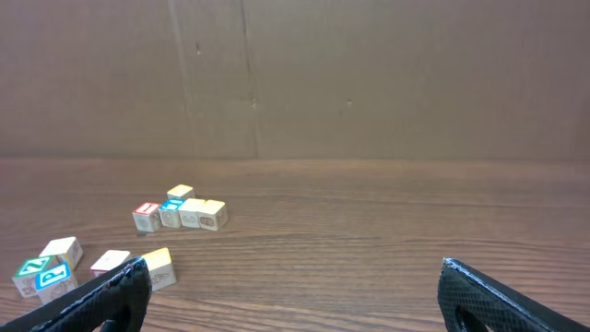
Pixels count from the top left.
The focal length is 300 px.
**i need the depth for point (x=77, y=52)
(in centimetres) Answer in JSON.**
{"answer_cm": 62.2}

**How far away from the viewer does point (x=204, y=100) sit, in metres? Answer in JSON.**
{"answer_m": 0.621}

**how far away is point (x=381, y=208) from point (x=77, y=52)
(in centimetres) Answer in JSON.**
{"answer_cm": 68.1}

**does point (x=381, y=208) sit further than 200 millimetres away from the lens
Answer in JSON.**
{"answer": true}

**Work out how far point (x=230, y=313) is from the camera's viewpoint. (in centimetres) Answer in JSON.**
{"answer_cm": 30.4}

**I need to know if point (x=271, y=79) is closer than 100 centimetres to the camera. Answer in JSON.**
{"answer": true}

